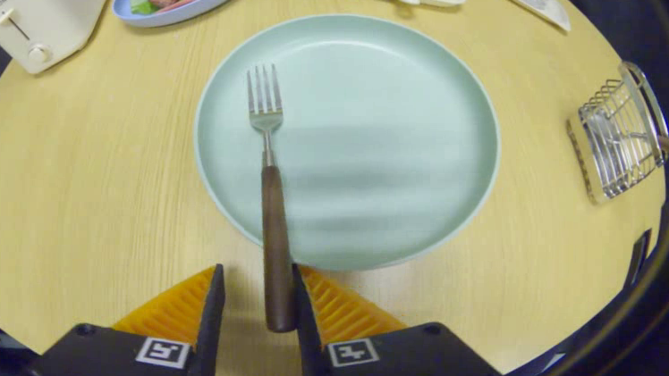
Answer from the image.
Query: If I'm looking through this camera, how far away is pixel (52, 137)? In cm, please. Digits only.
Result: 18.1
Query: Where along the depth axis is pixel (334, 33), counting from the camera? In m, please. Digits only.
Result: 0.212
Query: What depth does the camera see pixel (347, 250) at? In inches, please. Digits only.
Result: 6.5
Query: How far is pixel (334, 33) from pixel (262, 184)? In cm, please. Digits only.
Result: 16.0
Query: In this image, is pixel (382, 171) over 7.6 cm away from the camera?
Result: Yes
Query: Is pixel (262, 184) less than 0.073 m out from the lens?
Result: No
